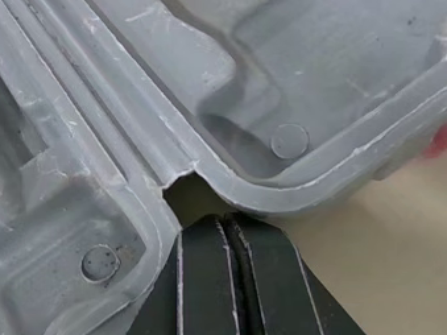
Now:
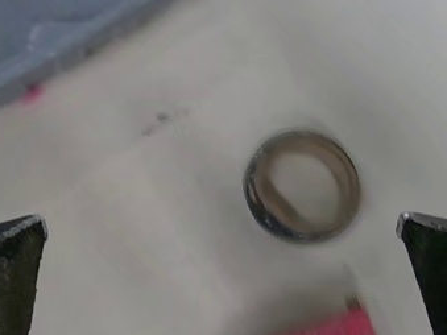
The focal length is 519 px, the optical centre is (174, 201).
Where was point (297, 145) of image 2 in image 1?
out of view
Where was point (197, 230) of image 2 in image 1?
out of view
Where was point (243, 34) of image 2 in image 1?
out of view
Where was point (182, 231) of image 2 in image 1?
out of view
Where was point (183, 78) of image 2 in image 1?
out of view
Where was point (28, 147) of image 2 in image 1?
[438, 244]
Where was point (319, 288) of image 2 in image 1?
out of view
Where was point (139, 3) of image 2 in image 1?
out of view
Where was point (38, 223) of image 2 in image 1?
on the gripper
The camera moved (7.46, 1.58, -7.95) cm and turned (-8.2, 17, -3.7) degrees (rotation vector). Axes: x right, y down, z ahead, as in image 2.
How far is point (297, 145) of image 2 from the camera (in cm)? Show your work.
Match in image 1: out of view, so can't triangulate
Estimated depth: about 20.1 cm
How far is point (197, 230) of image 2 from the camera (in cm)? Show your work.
Match in image 1: out of view, so can't triangulate
Estimated depth: about 19.4 cm
